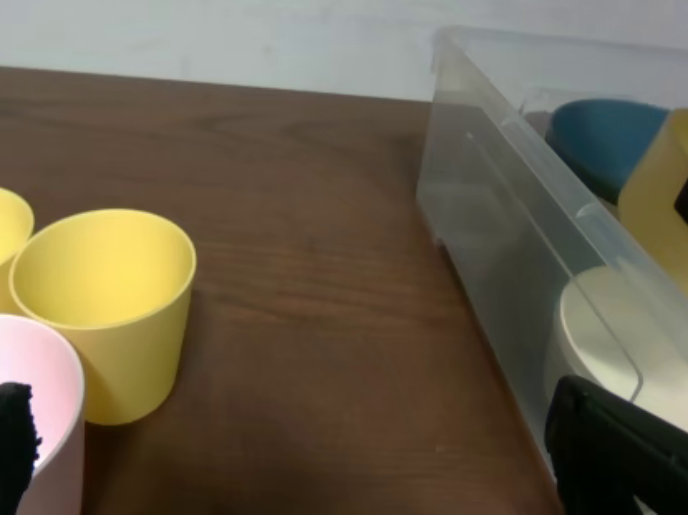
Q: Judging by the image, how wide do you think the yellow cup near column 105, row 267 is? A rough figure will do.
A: about 6 cm
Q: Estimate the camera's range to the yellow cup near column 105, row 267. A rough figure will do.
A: about 27 cm
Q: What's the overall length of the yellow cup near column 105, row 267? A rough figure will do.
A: about 9 cm
